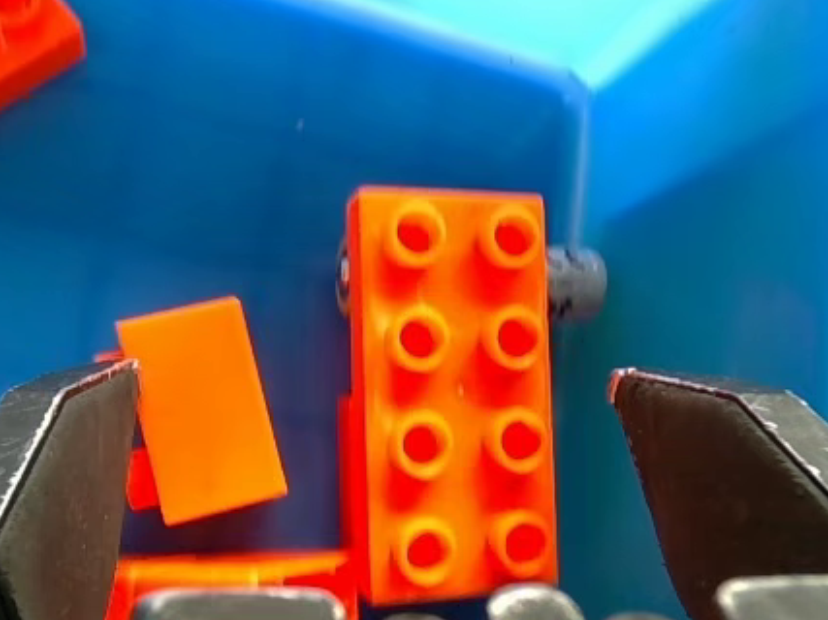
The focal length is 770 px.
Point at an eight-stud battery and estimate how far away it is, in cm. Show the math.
Position in the image: (454, 413)
Endpoints: (444, 191), (452, 600)
Size in pixels = sqrt((452 - 444)^2 + (600 - 191)^2) = 409 px
Actual size: about 6.8 cm
Depth = focal length * actual size / size in pixels = 770 * 6.8 / 409 = 12.8 cm
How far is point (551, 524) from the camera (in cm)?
12.7
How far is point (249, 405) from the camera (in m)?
0.12
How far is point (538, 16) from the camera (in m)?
0.16
